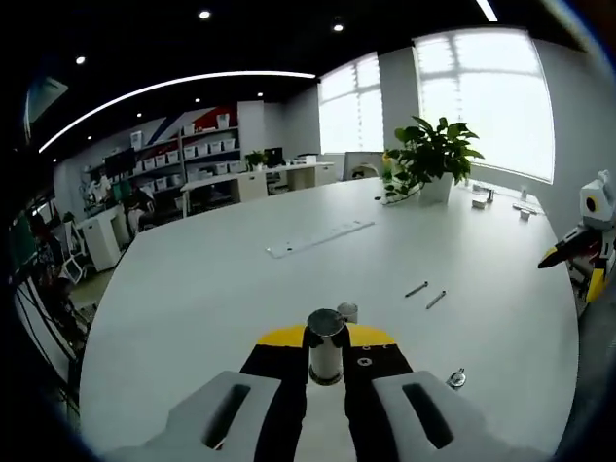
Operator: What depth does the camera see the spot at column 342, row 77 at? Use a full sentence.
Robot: The camera sees the spot at column 342, row 77 at a depth of 3120 mm.
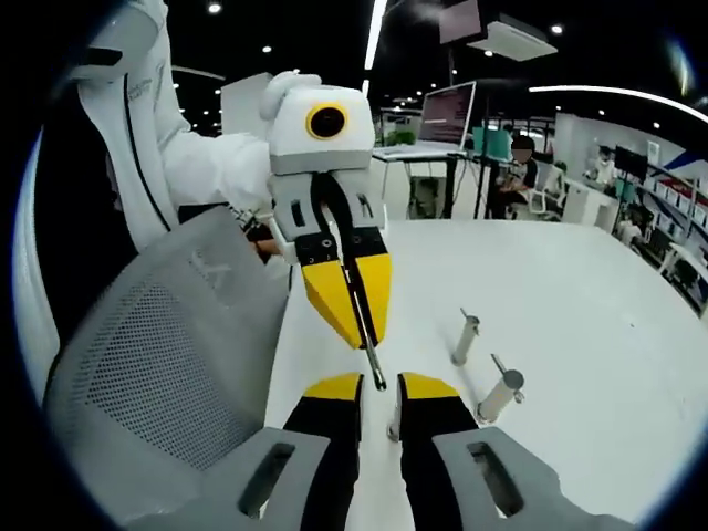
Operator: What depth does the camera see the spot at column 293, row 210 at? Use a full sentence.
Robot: The camera sees the spot at column 293, row 210 at a depth of 148 mm.
